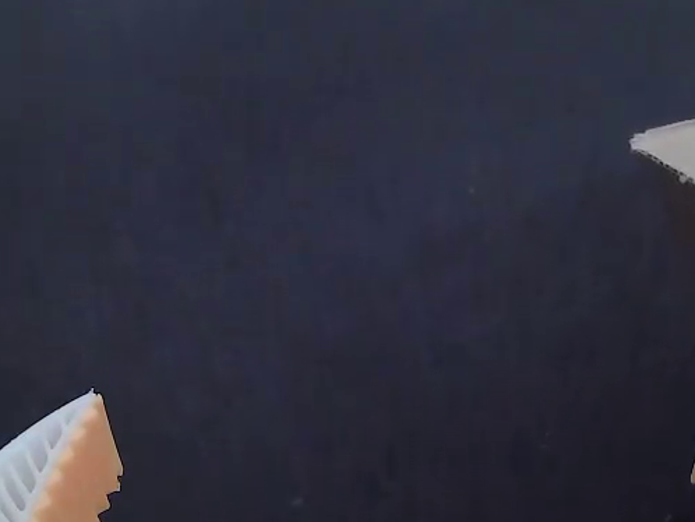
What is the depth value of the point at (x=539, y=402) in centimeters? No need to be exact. 29
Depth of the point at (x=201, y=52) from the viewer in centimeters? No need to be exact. 41
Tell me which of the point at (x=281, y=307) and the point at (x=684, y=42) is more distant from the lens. point at (x=684, y=42)
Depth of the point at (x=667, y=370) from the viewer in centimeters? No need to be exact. 29
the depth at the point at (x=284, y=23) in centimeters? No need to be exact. 42
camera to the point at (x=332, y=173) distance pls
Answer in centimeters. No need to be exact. 35
